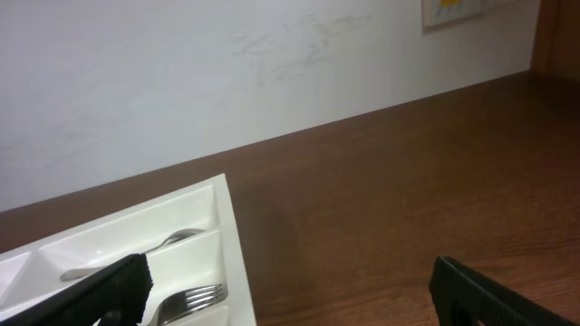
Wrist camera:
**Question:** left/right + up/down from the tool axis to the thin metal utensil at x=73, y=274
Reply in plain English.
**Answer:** 0.279 m left and 0.220 m down.

